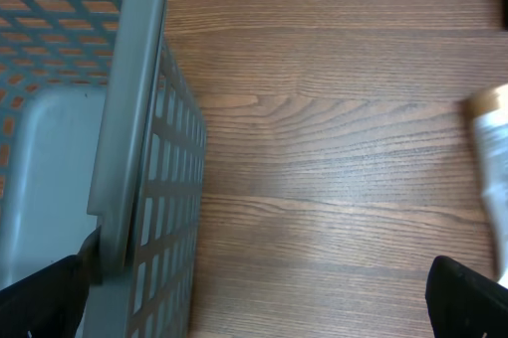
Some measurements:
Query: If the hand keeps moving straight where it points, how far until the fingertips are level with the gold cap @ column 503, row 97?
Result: Approx. 26.8 cm.
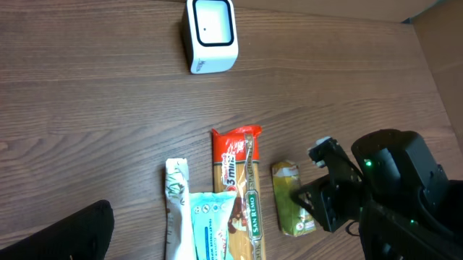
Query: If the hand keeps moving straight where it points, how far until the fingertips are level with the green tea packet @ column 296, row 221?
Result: Approx. 23.2 cm.
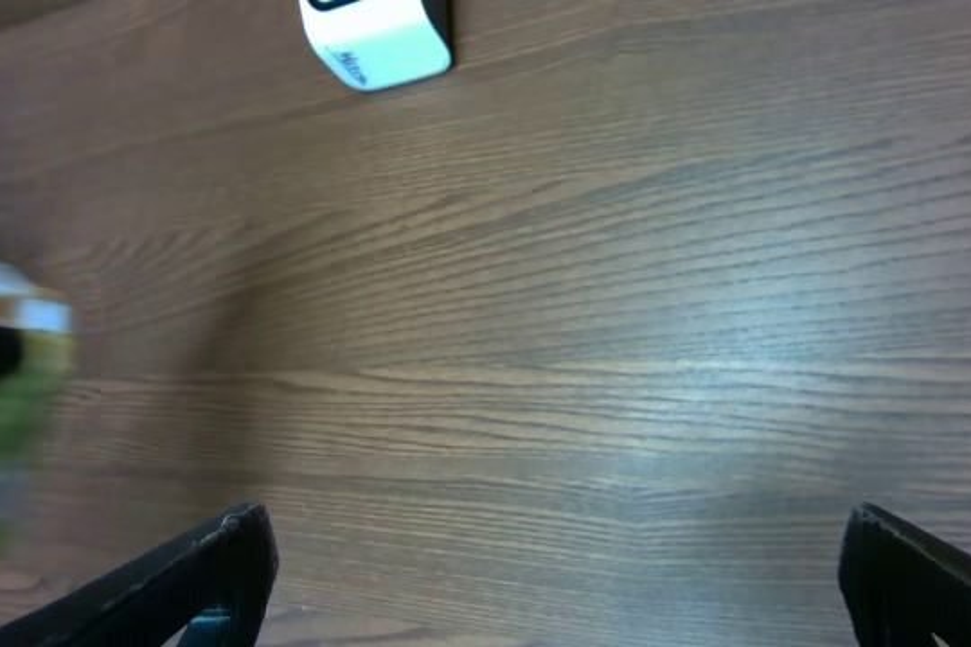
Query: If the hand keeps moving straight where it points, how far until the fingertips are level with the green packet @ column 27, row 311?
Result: Approx. 17.2 cm.
